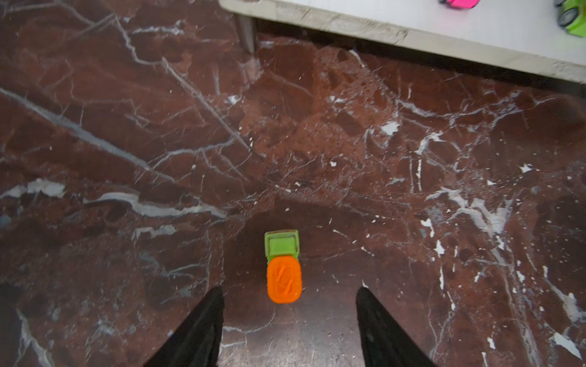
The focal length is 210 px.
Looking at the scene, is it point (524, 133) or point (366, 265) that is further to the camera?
point (524, 133)

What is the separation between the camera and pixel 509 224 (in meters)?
0.211

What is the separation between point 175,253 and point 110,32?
24.1 centimetres

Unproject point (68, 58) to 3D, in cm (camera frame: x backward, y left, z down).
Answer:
(-21.8, 23.7, -12.2)

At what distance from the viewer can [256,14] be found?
18.2cm

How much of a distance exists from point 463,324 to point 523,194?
0.481 ft

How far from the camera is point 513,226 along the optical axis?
0.692 ft

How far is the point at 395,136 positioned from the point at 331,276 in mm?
153

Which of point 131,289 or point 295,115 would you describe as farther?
point 295,115

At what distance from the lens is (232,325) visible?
17.0 centimetres

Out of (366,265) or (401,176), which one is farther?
(401,176)

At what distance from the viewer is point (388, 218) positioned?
202 millimetres

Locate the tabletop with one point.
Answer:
[365, 152]

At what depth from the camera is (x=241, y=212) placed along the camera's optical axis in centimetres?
19.3

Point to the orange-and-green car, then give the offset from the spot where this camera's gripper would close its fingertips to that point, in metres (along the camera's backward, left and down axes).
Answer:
[283,270], offset (-0.055, 0.006, 0.009)

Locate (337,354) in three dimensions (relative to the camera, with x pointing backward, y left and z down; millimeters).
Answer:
(-171, -37, 133)

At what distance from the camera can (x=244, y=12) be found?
0.182 meters

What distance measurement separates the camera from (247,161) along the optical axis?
0.205 metres

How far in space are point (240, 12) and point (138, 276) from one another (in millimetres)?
231
